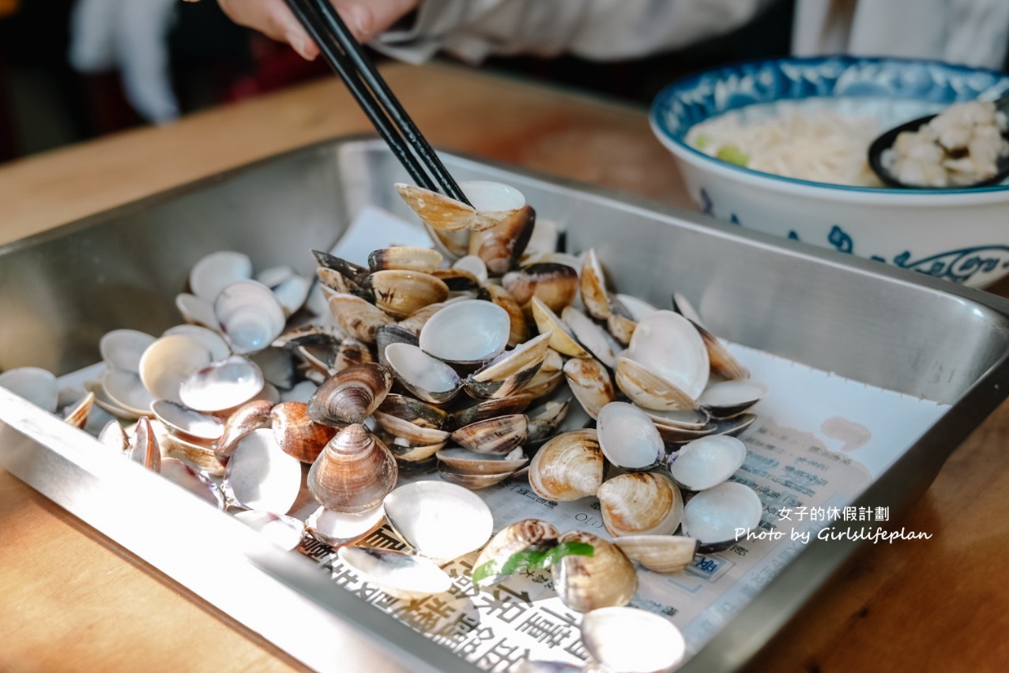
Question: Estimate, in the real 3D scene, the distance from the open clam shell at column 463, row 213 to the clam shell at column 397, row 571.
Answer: 130 millimeters

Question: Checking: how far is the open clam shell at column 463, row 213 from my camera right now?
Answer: 468 millimeters

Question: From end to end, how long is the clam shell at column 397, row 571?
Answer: 37 millimeters

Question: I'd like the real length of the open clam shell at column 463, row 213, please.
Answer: 42 millimeters

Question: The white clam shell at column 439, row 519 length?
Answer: 36 millimeters

